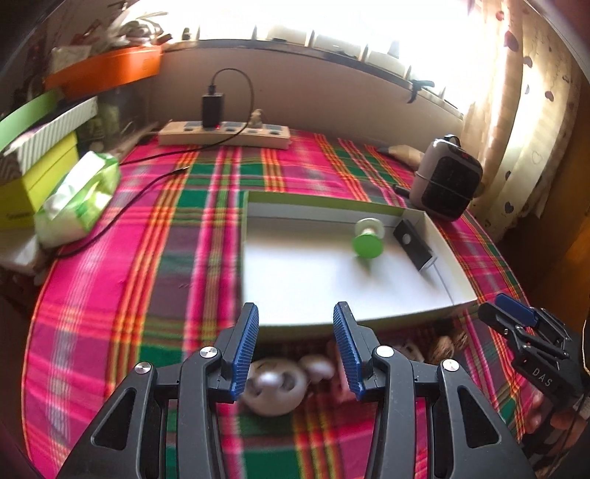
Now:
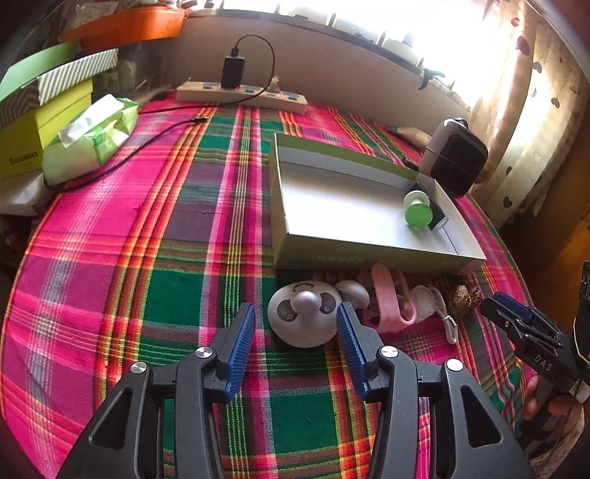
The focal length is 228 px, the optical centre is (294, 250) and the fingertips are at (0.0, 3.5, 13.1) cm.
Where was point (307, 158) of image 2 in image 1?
[283, 211]
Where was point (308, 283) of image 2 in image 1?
[271, 362]
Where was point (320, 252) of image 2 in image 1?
[283, 333]
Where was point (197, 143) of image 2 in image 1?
[176, 202]
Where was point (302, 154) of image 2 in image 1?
[277, 208]
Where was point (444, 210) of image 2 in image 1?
[433, 248]
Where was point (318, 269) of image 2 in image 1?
[287, 342]
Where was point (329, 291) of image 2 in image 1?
[292, 369]
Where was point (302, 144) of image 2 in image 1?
[276, 199]
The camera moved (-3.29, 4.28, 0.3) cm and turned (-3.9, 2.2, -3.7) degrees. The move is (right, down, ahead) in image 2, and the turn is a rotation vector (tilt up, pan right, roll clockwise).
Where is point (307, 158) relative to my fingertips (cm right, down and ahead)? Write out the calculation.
In image 1: (283, 211)
Lens distortion: too large to triangulate
Depth ≈ 24.2 cm
Right of the camera ≈ 1.5 cm
Down from the camera ≈ -10.4 cm
Offset = (right, down, depth) − fingertips = (1.5, -10.4, 24.2) − (0.0, 3.5, 13.1) = (1.5, -13.9, 11.1) cm
Between the fingers? no
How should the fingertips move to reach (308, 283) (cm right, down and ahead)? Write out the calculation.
In image 1: (271, 362)
Lens distortion: too large to triangulate
Depth ≈ 13.6 cm
Right of the camera = (x − centre x) × depth ÷ focal length = (308 − 294) × 13.6 ÷ 228 = 0.8 cm
Down from the camera = (y − centre y) × depth ÷ focal length = (283 − 250) × 13.6 ÷ 228 = 2.0 cm
Offset = (right, down, depth) − fingertips = (0.8, 2.0, 13.6) − (0.0, 3.5, 13.1) = (0.8, -1.5, 0.5) cm
Between the fingers? maybe
